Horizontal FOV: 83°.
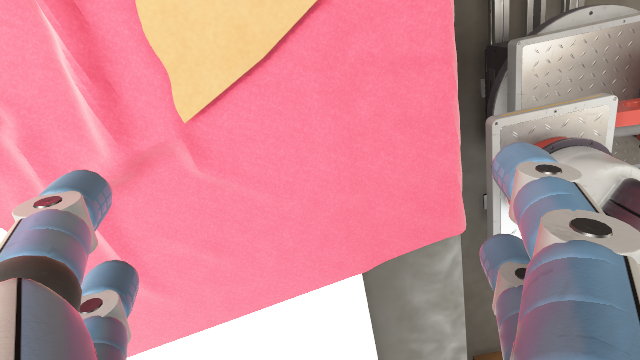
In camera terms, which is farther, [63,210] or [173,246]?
[173,246]

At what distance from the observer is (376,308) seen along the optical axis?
56.5 cm

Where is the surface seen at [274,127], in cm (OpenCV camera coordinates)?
(-5.4, -6.2, 43.5)

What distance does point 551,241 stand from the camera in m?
0.073

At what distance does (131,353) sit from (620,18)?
1208 mm

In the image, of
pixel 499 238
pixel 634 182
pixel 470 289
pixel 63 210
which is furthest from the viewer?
pixel 470 289

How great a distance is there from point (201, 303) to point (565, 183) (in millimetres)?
527

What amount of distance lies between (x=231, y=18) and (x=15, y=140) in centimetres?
27.9

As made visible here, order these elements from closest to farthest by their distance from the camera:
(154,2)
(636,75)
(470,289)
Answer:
(154,2) → (636,75) → (470,289)

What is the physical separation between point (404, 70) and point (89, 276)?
38.1 cm

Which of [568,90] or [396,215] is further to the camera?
[568,90]

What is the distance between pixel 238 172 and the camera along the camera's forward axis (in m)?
0.451

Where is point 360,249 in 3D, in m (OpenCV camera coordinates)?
(0.057, 0.097, 0.510)

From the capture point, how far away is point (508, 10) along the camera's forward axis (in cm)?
104.2

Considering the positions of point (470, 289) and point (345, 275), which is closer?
point (345, 275)

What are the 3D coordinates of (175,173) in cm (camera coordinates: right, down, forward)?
(-17.8, -0.8, 45.0)

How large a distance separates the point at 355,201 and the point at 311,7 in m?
0.238

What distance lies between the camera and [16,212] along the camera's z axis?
96 mm

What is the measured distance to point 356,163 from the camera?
0.463 m

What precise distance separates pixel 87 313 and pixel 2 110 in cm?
41.0

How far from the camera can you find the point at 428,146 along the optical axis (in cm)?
46.3

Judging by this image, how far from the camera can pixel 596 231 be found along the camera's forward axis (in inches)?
2.85

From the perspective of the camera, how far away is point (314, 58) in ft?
1.332
